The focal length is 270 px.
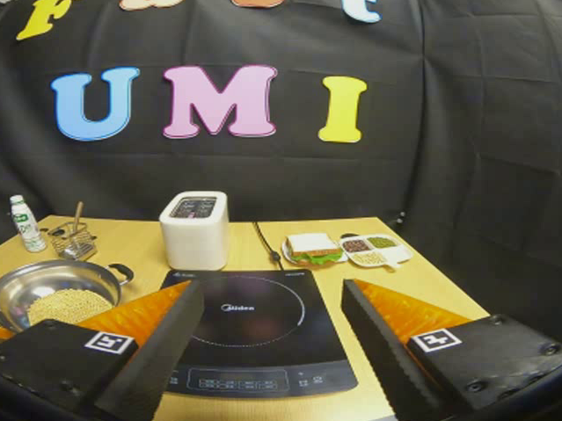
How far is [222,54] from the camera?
68.2 cm

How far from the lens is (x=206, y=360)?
256 mm

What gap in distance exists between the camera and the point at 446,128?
78.4 cm

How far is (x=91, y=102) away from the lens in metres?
0.671

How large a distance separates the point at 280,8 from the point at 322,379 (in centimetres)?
105.8

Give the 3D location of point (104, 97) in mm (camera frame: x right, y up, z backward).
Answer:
(-612, 432, -678)

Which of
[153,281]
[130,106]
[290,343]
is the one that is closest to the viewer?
[290,343]

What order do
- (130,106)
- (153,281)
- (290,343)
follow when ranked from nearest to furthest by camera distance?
(290,343)
(153,281)
(130,106)

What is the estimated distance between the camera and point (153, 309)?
0.347ft

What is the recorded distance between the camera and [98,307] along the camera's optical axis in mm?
348

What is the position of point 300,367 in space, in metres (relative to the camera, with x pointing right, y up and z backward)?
(0.025, -0.211, -0.256)

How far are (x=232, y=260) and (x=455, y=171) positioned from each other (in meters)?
0.814

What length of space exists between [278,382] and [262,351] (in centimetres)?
6.1

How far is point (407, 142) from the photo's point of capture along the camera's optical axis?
35.30 inches

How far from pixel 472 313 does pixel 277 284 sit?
37.8 cm

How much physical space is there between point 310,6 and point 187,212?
85.7 centimetres

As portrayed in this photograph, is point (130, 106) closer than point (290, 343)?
No

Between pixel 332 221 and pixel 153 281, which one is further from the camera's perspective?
pixel 332 221

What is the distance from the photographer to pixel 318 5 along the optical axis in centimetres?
63.2

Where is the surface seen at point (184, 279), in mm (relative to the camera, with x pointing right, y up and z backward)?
(-171, -144, -439)

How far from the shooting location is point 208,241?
0.494 m

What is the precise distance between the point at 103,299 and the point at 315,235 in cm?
49.2
